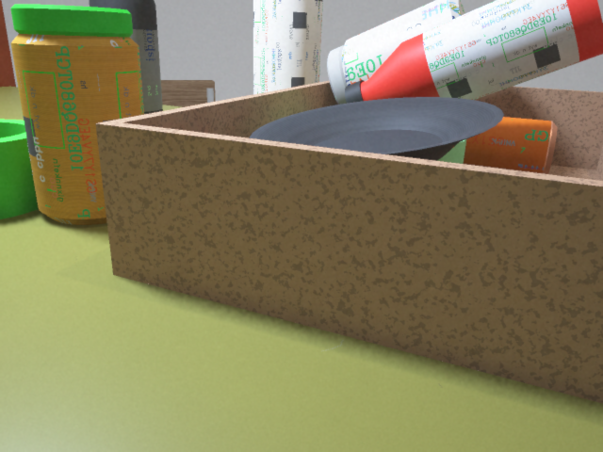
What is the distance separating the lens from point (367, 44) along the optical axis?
16.73 inches

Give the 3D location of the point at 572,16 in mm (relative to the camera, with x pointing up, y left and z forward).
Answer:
(127, -163, 297)

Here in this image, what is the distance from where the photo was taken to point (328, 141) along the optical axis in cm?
31.0

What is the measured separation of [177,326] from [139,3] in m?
0.360

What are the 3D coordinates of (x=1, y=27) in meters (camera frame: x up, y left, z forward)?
(0.387, 0.586, 0.962)

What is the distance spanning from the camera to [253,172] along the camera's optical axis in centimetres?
19.5

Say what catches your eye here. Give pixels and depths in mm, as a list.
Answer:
- bottle [488, 51]: 321 mm

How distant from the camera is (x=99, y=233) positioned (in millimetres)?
296

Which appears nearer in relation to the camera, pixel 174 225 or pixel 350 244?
pixel 350 244

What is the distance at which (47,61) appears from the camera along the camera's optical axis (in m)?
0.266

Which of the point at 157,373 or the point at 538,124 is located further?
the point at 538,124

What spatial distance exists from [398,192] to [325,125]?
16.2 cm

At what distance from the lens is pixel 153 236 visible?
0.745 ft

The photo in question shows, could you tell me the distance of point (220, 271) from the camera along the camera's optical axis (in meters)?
0.218

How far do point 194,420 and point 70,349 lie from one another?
0.212ft

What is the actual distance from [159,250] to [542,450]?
0.169m

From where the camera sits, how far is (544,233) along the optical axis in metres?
0.159

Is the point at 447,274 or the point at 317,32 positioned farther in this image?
the point at 317,32
